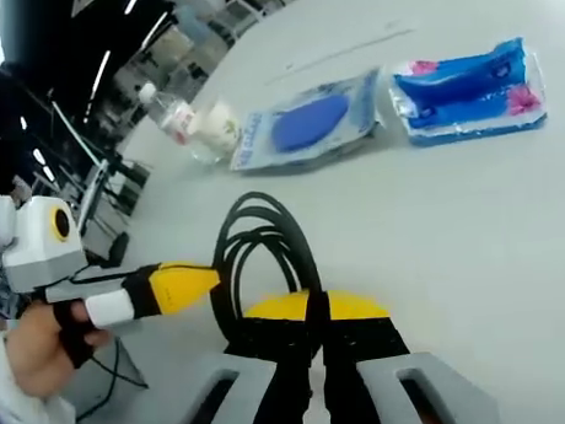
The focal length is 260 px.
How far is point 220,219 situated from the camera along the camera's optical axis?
1.124 feet

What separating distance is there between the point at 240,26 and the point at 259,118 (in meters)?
2.924

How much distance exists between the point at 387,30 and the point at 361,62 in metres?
0.083

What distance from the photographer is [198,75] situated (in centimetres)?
420.7

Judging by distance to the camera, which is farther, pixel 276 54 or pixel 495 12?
pixel 276 54

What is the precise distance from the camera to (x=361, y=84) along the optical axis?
0.258m

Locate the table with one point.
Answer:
(543, 231)

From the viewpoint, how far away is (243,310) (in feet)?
0.805

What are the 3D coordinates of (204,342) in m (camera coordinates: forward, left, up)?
(0.260, 0.091, -0.149)

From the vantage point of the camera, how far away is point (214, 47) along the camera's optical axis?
123.26 inches

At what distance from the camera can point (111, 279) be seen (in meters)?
0.152

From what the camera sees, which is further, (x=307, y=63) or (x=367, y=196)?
(x=307, y=63)

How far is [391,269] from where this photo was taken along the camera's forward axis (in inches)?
6.69

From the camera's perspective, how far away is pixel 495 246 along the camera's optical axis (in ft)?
0.407

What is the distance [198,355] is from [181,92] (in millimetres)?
5112

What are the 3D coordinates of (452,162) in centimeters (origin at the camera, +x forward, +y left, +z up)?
(16.8, -13.1, 3.5)

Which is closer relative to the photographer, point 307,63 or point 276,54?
point 307,63

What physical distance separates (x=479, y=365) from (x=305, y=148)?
26.0cm
